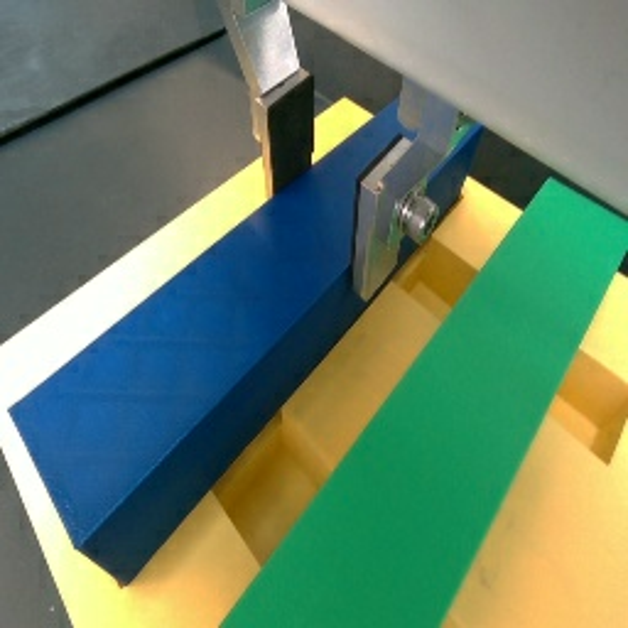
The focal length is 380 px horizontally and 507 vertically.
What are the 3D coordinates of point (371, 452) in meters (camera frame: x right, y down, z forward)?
(0.018, 0.029, 0.108)

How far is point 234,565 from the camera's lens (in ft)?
0.390

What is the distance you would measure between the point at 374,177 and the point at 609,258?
0.099 meters

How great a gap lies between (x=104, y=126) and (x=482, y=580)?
367 millimetres

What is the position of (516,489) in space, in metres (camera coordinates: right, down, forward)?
(0.072, 0.045, 0.131)

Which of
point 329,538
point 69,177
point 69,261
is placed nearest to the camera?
point 329,538

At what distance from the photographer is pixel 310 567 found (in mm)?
94

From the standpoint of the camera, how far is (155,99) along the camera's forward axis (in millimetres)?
356

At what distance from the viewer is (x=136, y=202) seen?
28.4cm

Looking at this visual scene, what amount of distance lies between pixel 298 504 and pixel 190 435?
0.060m

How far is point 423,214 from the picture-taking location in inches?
4.75

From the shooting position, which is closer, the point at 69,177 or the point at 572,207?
the point at 572,207

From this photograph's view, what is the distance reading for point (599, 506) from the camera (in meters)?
0.128

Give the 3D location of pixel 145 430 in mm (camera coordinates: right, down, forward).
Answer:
(-46, 25, 109)

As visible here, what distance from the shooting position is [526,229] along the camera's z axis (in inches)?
6.01

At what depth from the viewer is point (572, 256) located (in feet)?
0.476

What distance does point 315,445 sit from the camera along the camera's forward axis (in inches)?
5.46

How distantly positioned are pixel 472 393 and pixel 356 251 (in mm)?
51

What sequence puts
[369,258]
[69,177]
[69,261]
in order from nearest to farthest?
1. [369,258]
2. [69,261]
3. [69,177]

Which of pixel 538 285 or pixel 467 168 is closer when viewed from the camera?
pixel 538 285

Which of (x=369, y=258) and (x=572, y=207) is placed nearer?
(x=369, y=258)

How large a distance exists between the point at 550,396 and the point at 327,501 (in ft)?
0.240

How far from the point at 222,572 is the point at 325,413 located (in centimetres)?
5.3
